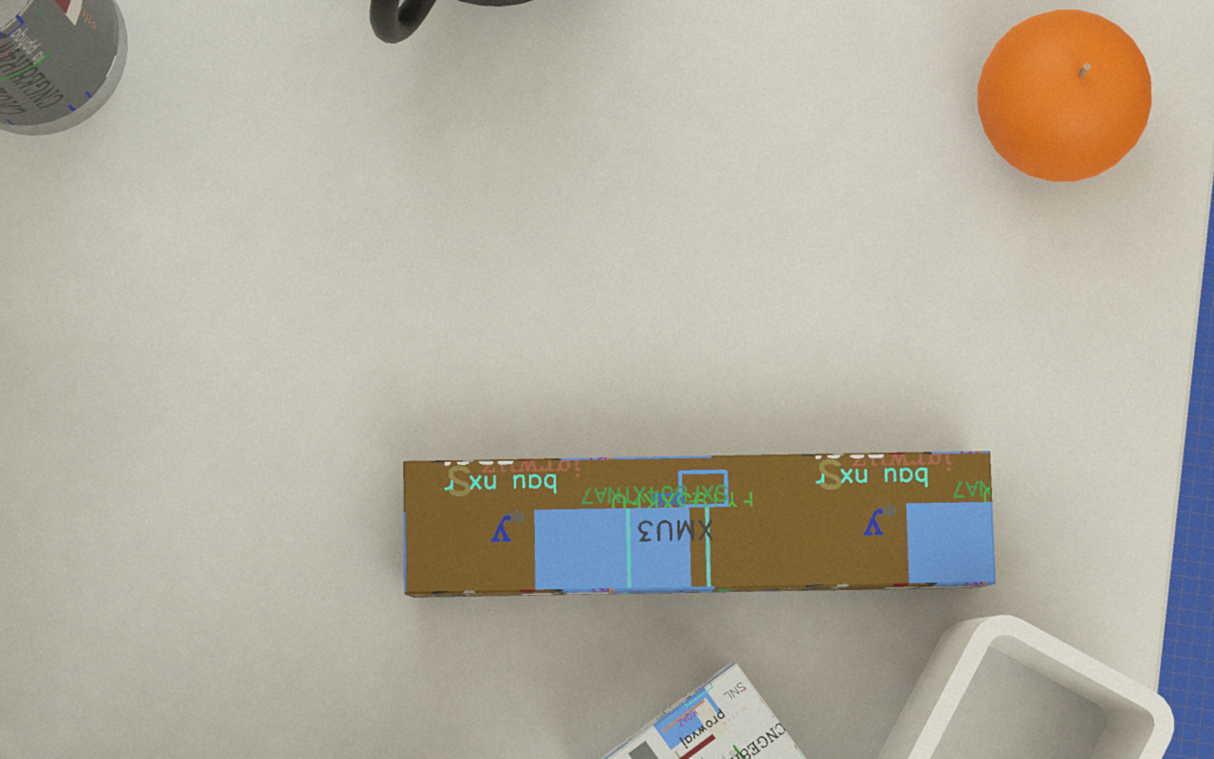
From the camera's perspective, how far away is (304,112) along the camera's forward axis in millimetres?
808

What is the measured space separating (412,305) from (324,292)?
3.3 cm

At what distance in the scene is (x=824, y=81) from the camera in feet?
2.654

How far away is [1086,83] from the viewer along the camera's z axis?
750 mm

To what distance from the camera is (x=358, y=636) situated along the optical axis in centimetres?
78.2

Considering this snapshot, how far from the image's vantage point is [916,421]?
79.2cm

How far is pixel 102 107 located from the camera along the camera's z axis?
80.9cm

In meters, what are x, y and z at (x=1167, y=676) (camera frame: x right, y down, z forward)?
(0.440, 0.234, 1.707)

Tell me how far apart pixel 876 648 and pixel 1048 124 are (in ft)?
0.641

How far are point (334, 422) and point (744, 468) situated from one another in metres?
0.153

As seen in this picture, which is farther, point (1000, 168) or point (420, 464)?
point (1000, 168)

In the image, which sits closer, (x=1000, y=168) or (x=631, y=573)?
(x=631, y=573)

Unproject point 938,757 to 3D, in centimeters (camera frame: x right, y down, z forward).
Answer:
(11.8, 13.5, 77.3)

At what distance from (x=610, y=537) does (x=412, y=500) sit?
2.75 inches

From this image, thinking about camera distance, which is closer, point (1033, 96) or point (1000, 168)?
point (1033, 96)

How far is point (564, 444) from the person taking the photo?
79.1cm

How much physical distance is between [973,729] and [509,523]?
0.598 ft

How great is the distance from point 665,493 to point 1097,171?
0.192 m

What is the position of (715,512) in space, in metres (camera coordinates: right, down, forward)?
(0.038, 0.046, 0.751)

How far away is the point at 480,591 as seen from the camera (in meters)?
0.748

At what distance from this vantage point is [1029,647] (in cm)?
71.6
